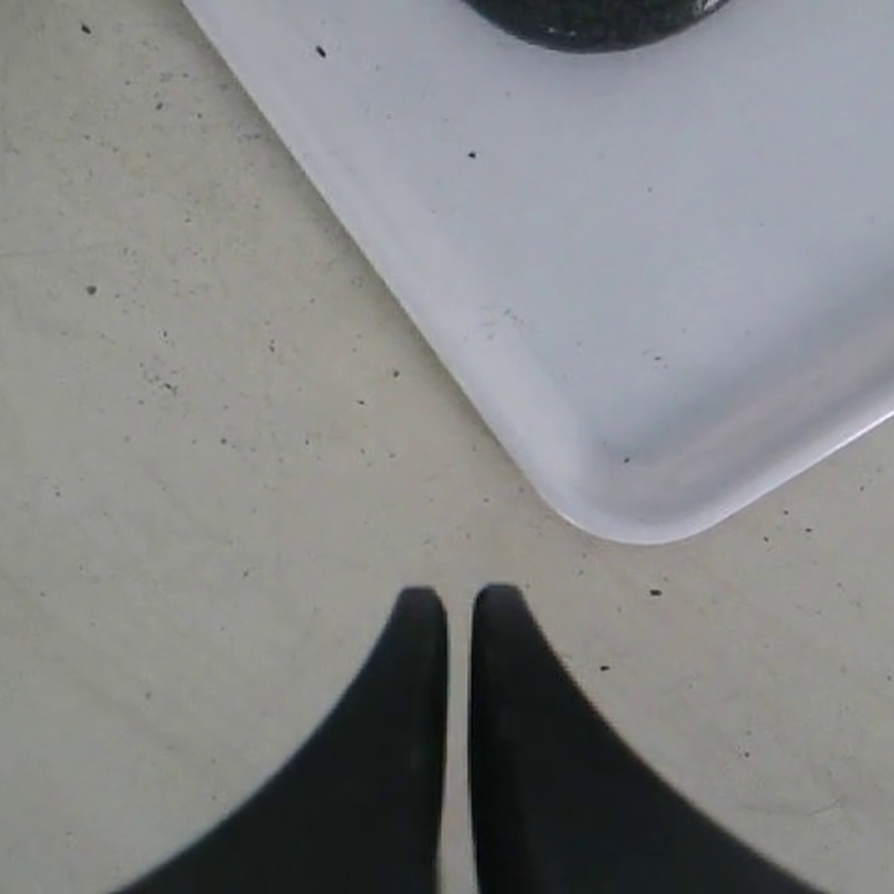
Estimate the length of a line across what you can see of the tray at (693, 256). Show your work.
Real span: about 12.1 cm
Opposite edges: (625, 53), (625, 541)
Span in pixels = 541 - 53 = 488 px
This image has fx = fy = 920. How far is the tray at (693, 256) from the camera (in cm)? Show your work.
Depth = focal length * real span / span in pixels = 920 * 12.1 / 488 = 22.8 cm
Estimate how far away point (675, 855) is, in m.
0.064
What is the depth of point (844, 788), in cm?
24.3
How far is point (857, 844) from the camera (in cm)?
24.5
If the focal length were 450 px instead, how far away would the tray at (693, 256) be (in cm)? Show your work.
Depth = focal length * real span / span in pixels = 450 * 12.1 / 488 = 11.2 cm
